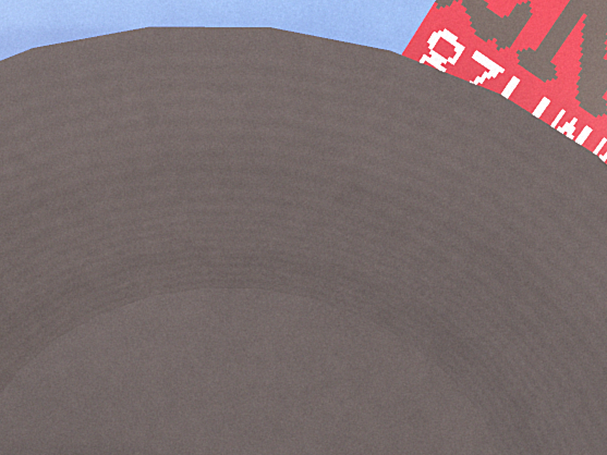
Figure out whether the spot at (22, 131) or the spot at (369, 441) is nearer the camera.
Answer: the spot at (22, 131)
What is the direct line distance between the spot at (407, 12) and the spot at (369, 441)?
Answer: about 87 millimetres
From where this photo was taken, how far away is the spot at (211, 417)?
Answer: about 106 millimetres
